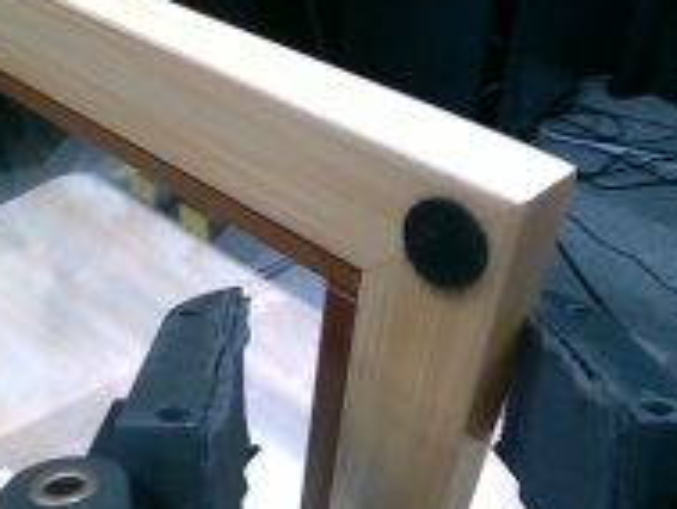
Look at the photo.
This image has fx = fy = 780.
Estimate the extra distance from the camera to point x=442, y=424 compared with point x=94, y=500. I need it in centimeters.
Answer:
2.5
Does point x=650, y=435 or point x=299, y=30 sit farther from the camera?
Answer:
point x=299, y=30
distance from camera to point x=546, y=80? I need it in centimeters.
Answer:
179.5
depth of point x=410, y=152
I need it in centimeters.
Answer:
8.2
